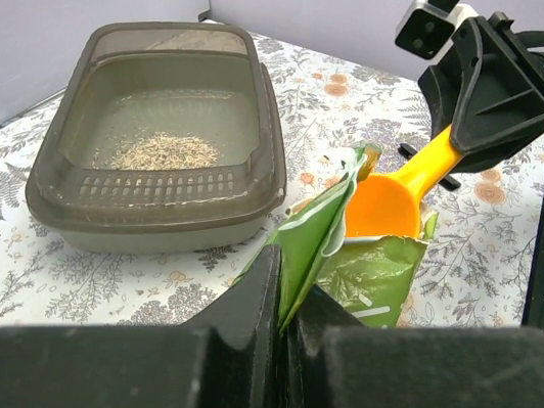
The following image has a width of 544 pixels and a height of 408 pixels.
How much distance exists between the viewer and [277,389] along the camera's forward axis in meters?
0.097

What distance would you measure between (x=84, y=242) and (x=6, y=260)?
0.319ft

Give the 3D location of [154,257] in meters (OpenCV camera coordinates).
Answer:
(-0.125, 0.057, 0.431)

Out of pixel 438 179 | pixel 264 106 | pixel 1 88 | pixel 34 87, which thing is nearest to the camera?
pixel 438 179

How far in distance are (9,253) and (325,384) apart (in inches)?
19.30

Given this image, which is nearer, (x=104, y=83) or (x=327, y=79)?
(x=104, y=83)

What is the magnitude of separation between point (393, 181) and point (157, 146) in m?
0.386

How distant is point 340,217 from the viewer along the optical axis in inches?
4.02

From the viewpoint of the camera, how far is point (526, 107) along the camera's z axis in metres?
0.277

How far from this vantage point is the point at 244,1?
2.815ft

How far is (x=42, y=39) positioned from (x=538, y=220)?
750 millimetres

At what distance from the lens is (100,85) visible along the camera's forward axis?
0.587 metres

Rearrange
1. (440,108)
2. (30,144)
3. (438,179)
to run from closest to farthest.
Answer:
(438,179) < (440,108) < (30,144)

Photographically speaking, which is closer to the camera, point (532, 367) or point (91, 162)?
point (532, 367)

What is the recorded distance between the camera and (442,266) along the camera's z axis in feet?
1.412

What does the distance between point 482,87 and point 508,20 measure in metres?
0.064

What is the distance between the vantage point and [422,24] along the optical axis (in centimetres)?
34.4

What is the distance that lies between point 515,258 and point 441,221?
90mm

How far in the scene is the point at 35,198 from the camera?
14.85 inches

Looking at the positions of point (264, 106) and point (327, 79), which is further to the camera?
point (327, 79)

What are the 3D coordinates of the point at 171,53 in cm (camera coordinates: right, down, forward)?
(-15.2, -22.8, 61.3)

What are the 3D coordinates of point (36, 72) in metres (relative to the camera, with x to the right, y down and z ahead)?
(-0.369, -0.207, 0.636)

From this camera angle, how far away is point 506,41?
0.977 feet
